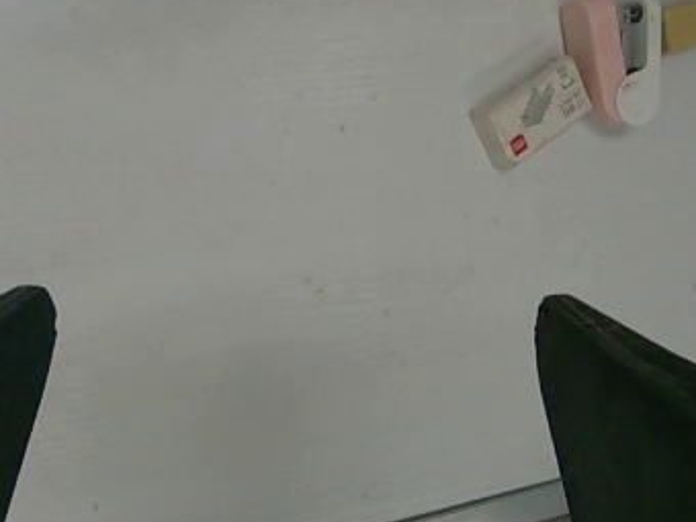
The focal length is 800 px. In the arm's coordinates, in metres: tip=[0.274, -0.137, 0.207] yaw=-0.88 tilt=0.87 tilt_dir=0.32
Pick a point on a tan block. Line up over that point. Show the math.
Tan block: pixel (686, 23)
Going straight down, the gripper lands at: (118, 215)
Offset right in the picture ≈ 0.279 m
Offset up in the picture ≈ 0.091 m
Picture right, in the arm's axes = (cos(yaw), sin(yaw)) = (cos(-0.88), sin(-0.88)) = (0.637, -0.771)
Picture up, in the arm's axes = (-sin(yaw), cos(yaw)) = (0.771, 0.637)
Move = offset right * picture right + offset up * picture up = 0.279 * (0.637, -0.771) + 0.091 * (0.771, 0.637) = (0.248, -0.157) m
New position = tip + move = (0.274, -0.137) + (0.248, -0.157) = (0.522, -0.294) m
Distance to move = sqrt(0.248^2 + (-0.157)^2) = 0.294 m
Lined up already (within 0.02 m)? 0.294 >= 0.02, so no
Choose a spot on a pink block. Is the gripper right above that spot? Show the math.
Pink block: pixel (594, 50)
Going straight down, the gripper lands at: (118, 215)
Offset right in the picture ≈ 0.213 m
Offset up in the picture ≈ 0.073 m
Picture right, in the arm's axes = (cos(yaw), sin(yaw)) = (cos(-0.88), sin(-0.88)) = (0.637, -0.771)
Picture up, in the arm's axes = (-sin(yaw), cos(yaw)) = (0.771, 0.637)
Move = offset right * picture right + offset up * picture up = 0.213 * (0.637, -0.771) + 0.073 * (0.771, 0.637) = (0.192, -0.118) m
New position = tip + move = (0.274, -0.137) + (0.192, -0.118) = (0.466, -0.255) m
Distance to move = sqrt(0.192^2 + (-0.118)^2) = 0.225 m
Lined up (within 0.02 m)? 0.225 >= 0.02, so no
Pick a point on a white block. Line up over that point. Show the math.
White block: pixel (533, 111)
Going straight down, the gripper lands at: (118, 215)
Offset right in the picture ≈ 0.185 m
Offset up in the picture ≈ 0.045 m
Picture right, in the arm's axes = (cos(yaw), sin(yaw)) = (cos(-0.88), sin(-0.88)) = (0.637, -0.771)
Picture up, in the arm's axes = (-sin(yaw), cos(yaw)) = (0.771, 0.637)
Move = offset right * picture right + offset up * picture up = 0.185 * (0.637, -0.771) + 0.045 * (0.771, 0.637) = (0.153, -0.114) m
New position = tip + move = (0.274, -0.137) + (0.153, -0.114) = (0.427, -0.251) m
Distance to move = sqrt(0.153^2 + (-0.114)^2) = 0.191 m
Lined up already (within 0.02 m)? 0.191 >= 0.02, so no
